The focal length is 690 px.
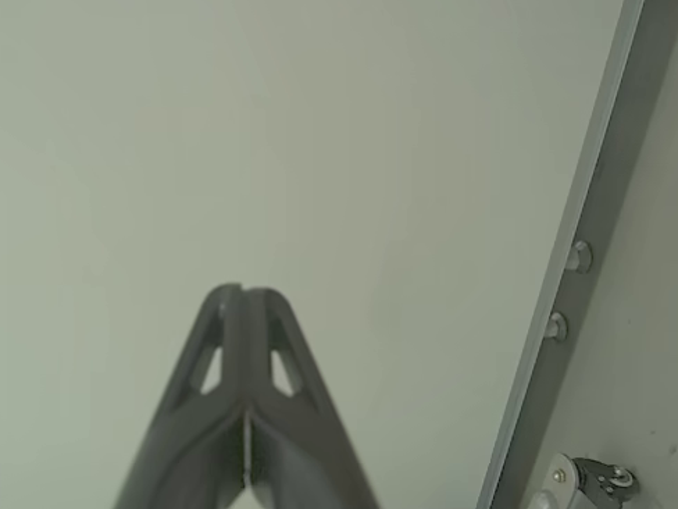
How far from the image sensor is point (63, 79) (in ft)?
1.89

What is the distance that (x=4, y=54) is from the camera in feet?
1.81

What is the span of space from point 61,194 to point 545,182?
490 mm

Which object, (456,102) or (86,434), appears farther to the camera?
(86,434)

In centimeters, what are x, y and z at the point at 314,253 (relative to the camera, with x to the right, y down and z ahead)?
(-2.7, 0.0, 72.3)

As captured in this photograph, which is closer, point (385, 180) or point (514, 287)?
point (385, 180)

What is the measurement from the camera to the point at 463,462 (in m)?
0.93

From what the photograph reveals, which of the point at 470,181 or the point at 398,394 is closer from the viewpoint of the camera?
the point at 470,181

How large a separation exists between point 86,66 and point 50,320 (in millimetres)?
273

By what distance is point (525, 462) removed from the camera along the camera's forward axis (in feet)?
3.23

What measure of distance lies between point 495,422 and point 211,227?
45.8cm

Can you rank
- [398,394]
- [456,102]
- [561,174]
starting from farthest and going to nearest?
[398,394], [561,174], [456,102]

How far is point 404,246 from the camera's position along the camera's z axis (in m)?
0.74

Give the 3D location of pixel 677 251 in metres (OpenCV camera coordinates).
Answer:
(0.326, -0.003, 0.723)

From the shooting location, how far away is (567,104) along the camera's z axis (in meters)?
0.70

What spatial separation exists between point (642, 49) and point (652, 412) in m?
0.38

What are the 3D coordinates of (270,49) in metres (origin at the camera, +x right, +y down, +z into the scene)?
(-0.062, -0.185, 0.610)

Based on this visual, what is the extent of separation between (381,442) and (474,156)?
0.38 meters

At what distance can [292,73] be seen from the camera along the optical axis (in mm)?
625

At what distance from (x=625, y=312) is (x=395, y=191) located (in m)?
0.30

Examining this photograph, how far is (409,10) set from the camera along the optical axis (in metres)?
0.62

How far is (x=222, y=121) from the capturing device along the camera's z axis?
2.071 ft

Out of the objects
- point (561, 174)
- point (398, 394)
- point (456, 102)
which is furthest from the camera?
point (398, 394)
